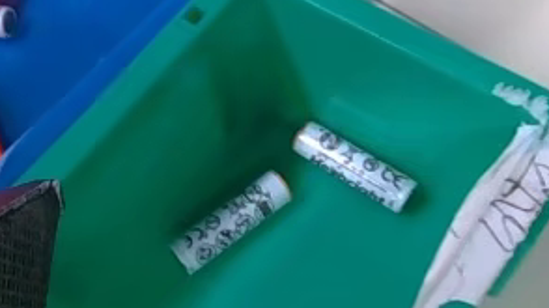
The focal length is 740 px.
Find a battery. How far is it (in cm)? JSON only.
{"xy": [316, 142], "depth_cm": 26.3}
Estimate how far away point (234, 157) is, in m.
0.273
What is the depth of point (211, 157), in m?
0.264
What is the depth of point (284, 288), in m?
0.252
